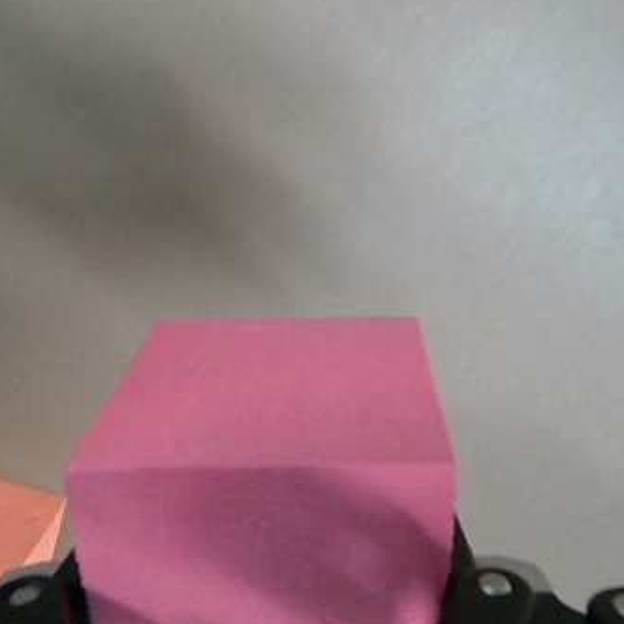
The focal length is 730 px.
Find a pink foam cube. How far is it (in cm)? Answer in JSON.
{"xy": [260, 478], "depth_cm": 10.6}
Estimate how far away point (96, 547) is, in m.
0.111
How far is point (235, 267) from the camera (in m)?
0.338
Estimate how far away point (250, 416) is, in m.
0.120
